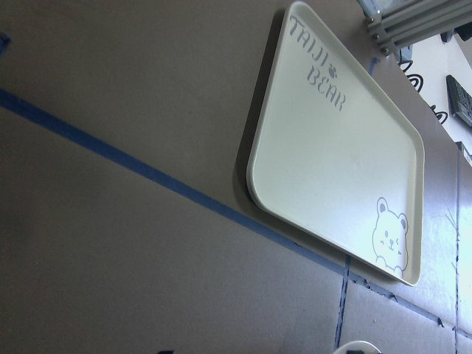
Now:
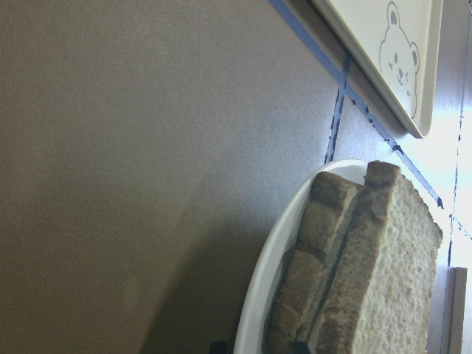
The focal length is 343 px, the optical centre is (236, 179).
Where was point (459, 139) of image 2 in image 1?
[457, 259]
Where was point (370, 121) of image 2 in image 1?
[368, 287]
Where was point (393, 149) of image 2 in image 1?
[389, 298]
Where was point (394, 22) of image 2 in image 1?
[383, 210]
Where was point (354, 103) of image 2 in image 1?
[355, 282]
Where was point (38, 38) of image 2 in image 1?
[209, 329]
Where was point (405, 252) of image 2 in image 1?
out of view
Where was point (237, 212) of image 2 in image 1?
out of view
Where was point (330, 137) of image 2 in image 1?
[339, 312]
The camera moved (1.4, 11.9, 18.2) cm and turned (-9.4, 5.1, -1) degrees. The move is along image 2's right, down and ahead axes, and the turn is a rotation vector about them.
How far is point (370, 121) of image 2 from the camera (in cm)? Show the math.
Same point in image 1: (368, 287)
Lens distortion: small
With the camera's turn undone = (368, 287) rotated by (9.4, -5.1, 1) degrees = (329, 227)
Parallax in y = 227 - 121 = 106 px
Pixels from centre = 227 - 179 = 48 px
Depth = (focal length * move down - pixels from centre * move ahead) / parallax = (343 * 11.9 - 48 * 18.2) / 106 = (4081.7 - 873.6) / 106 = 3208.1 / 106 = 30.3 cm
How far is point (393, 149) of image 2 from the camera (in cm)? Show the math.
Same point in image 1: (389, 298)
Lens distortion: small
With the camera's turn undone = (389, 298) rotated by (9.4, -5.1, 1) degrees = (347, 237)
Parallax in y = 237 - 149 = 88 px
Pixels from centre = 237 - 179 = 58 px
Depth = (focal length * move down - pixels from centre * move ahead) / parallax = (343 * 11.9 - 58 * 18.2) / 88 = (4081.7 - 1055.6) / 88 = 3026.1 / 88 = 34.4 cm
